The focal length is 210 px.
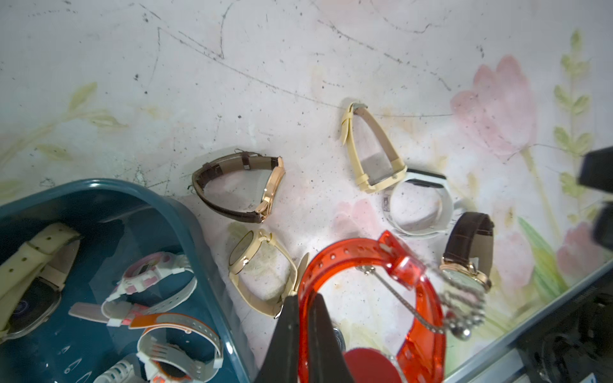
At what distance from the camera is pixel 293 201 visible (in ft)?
0.66

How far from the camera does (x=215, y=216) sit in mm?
189

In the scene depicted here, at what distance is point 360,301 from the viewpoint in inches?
8.23

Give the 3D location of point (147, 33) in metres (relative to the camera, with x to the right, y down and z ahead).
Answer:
(-0.130, -0.121, 0.181)

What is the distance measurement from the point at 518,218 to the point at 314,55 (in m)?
0.28

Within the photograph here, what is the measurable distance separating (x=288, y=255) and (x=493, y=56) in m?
0.30

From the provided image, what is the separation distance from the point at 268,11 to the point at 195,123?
0.384ft

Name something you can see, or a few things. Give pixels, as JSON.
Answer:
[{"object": "silver chain", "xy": [398, 296]}, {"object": "translucent red plastic watch", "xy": [348, 252]}]

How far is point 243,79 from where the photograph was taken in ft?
0.63

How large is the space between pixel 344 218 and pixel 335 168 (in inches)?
1.81

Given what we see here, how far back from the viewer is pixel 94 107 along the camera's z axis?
17.4cm

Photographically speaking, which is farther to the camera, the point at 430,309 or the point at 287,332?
the point at 430,309

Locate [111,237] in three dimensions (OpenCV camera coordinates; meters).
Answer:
(-0.153, 0.039, 0.172)

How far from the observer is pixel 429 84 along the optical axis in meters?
0.22

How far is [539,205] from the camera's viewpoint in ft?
0.80

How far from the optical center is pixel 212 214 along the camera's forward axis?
0.619 ft

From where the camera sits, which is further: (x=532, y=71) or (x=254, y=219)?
(x=532, y=71)
